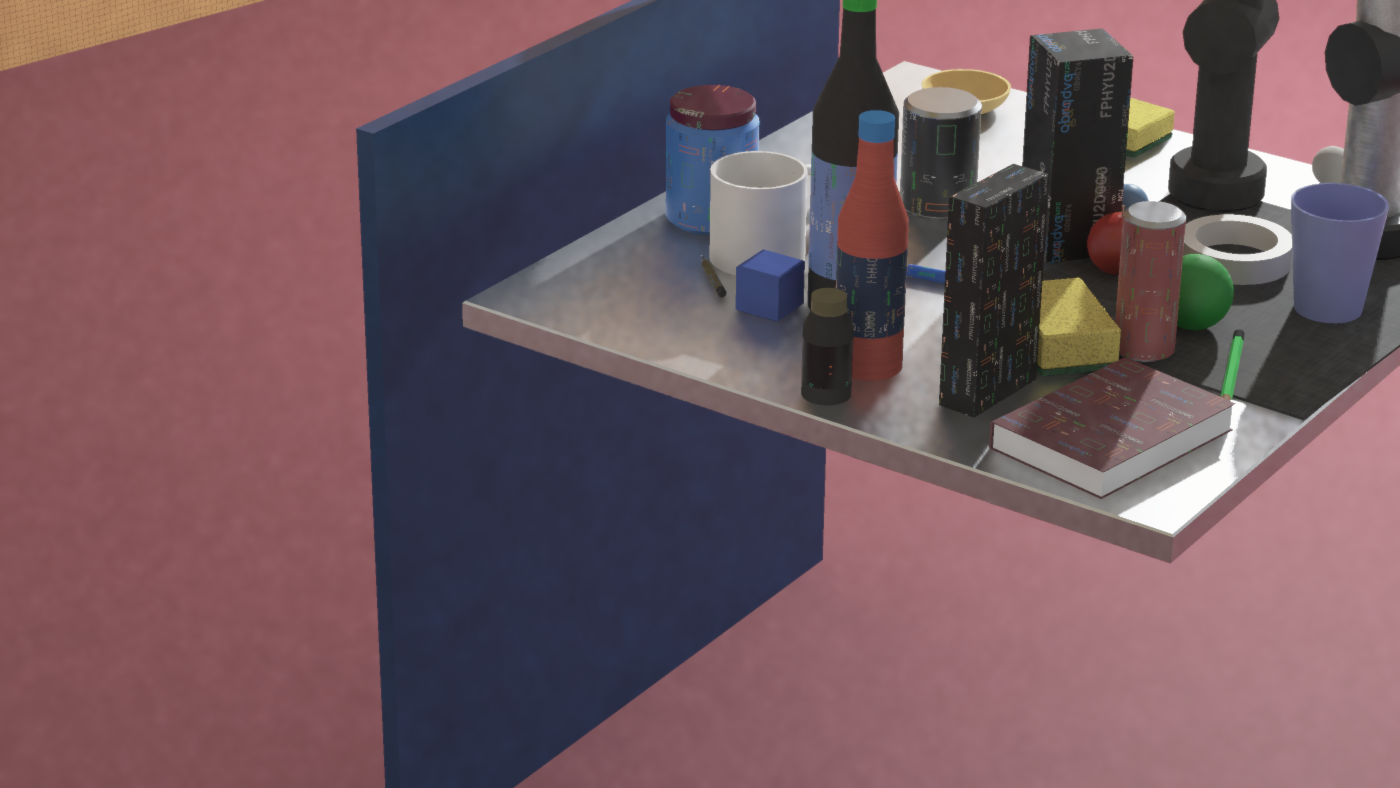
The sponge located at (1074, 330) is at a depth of 2.7 m.
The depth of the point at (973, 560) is 3.7 m.
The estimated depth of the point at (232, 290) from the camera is 4.4 m.
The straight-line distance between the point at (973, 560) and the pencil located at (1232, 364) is 1.1 m.
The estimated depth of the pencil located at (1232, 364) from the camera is 2.7 m.
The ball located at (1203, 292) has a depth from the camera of 2.7 m.
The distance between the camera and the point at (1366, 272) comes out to 2.8 m.
